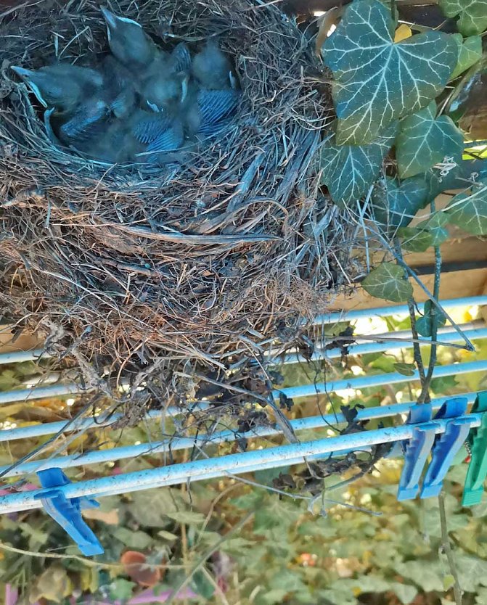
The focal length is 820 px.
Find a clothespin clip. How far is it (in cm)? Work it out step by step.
Pixel: (446, 444)
Opposite edges: (428, 497), (463, 397)
Size in pixels = √((463 - 428)² + (497 - 397)²) = 106 px
True size ≈ 6.4 cm
Distance = focal length · true size / size in pixels = 820 · 6.4 / 106 = 49.5 cm
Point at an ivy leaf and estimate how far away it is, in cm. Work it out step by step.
Pixel: (353, 166)
Opposite edges: (328, 187), (397, 125)
Size in pixels = √((397 - 328)² + (187 - 125)²) = 93 px
True size ≈ 5.8 cm
Distance = focal length · true size / size in pixels = 820 · 5.8 / 93 = 51.1 cm
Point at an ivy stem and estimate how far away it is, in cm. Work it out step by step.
Pixel: (433, 325)
Opposite edges: (426, 402), (433, 202)
Size in pixels = √((433 - 426)² + (402 - 202)²) = 200 px
True size ≈ 13.2 cm
Distance = focal length · true size / size in pixels = 820 · 13.2 / 200 = 54.1 cm
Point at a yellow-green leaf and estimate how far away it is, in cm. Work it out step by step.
Pixel: (467, 53)
Opposite edges: (453, 79), (473, 35)
Size in pixels = √((473 - 453)² + (79 - 35)²) = 48 px
True size ≈ 2.9 cm
Distance = focal length · true size / size in pixels = 820 · 2.9 / 48 = 49.5 cm
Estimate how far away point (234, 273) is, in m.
0.51
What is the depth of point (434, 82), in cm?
47.6
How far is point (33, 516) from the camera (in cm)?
70.2
